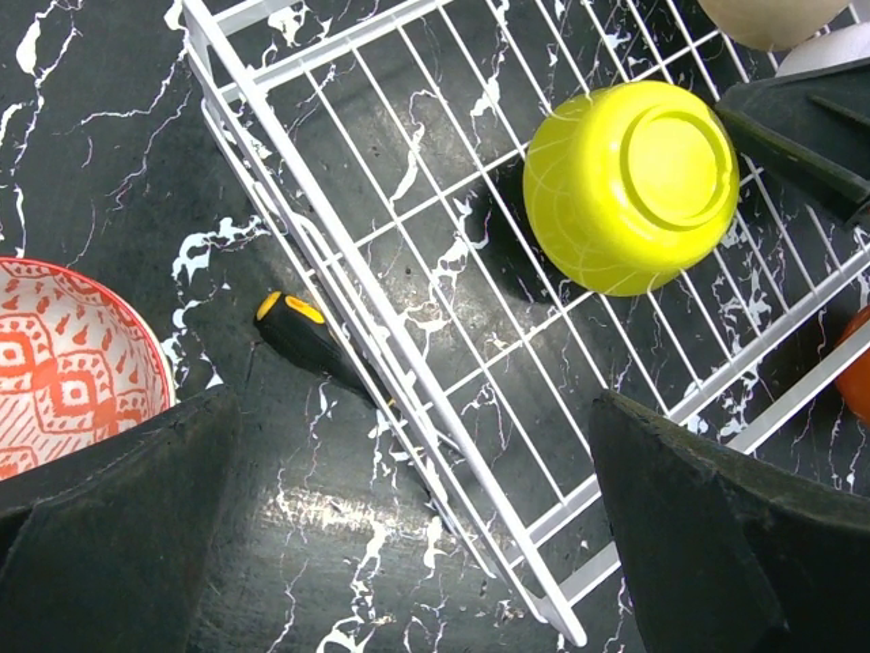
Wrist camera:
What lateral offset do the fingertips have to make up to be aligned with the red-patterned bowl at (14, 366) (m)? 0.172 m left
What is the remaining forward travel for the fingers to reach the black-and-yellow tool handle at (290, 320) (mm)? 109 mm
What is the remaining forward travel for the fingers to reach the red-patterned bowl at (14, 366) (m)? 0.066 m
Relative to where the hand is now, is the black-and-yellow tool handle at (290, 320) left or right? Left
